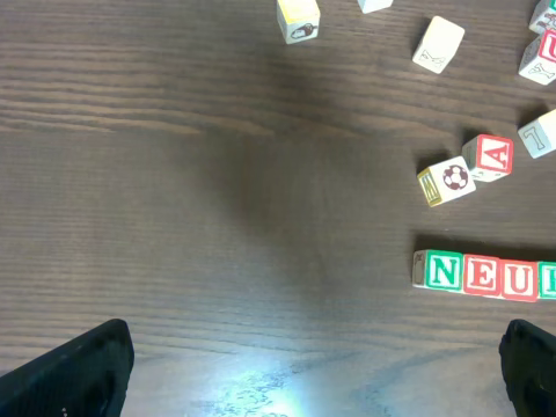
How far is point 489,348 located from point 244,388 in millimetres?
201

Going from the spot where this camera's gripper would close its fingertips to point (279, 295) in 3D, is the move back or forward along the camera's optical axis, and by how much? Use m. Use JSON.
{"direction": "forward", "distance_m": 0.211}

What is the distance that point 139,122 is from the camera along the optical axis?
33.4 centimetres

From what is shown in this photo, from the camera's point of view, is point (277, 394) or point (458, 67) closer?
point (277, 394)

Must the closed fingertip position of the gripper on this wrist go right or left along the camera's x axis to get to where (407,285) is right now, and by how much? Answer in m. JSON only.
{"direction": "right", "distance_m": 0.100}

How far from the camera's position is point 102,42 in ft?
1.140

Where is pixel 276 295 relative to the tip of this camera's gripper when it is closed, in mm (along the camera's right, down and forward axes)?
(-9, 37, 211)

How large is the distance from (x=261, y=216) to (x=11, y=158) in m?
0.213

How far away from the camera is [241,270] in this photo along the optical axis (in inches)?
12.21

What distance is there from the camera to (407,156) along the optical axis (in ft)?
1.059

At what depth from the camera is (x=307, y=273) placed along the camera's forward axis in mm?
308

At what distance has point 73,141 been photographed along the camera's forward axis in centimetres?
33.2

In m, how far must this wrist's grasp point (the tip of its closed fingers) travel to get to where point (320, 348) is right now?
0.219

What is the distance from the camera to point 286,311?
0.996 ft

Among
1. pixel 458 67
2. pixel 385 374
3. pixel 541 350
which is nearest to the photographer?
pixel 541 350

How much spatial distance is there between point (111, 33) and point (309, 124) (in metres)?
0.196

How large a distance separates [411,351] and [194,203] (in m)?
0.216

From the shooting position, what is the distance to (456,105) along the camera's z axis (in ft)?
1.082

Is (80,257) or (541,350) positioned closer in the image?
(541,350)

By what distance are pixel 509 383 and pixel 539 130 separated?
29.2cm

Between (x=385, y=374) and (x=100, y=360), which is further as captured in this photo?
(x=385, y=374)

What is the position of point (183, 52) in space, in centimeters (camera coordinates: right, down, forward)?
(-8.3, -13.9, 34.4)

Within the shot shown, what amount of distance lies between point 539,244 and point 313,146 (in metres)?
0.215

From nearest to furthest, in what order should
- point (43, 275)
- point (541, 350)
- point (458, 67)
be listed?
point (541, 350) < point (43, 275) < point (458, 67)

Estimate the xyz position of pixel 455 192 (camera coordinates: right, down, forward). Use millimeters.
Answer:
(141, -12, 286)

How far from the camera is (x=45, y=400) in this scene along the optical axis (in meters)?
0.074

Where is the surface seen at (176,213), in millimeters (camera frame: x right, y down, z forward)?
(-83, 4, 319)
